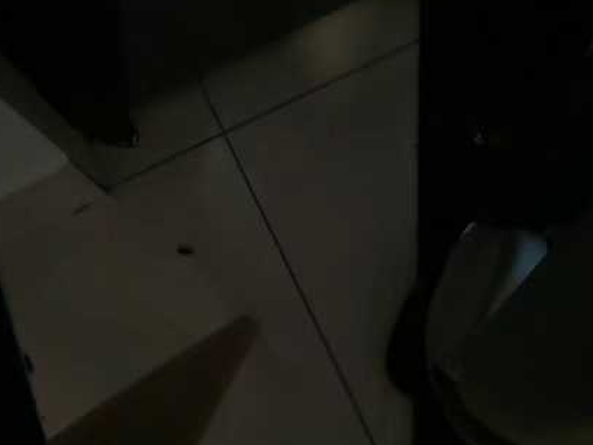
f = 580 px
The real-world distance between pixel x=253, y=303 and pixel x=213, y=193 is approximately 15.2 cm.
The actual distance between pixel x=371, y=84 and pixel x=345, y=106 is close to 4.7 cm.
Seen from the camera, pixel x=213, y=193 lies at a depth of 73.1 cm.
The distance between the camera and pixel x=7, y=90 comes out to 55.3 cm.
Relative to the camera, pixel x=371, y=84 sits at a depth of 76.3 cm.
The distance from the camera to pixel x=253, y=303 is 68.7 cm.
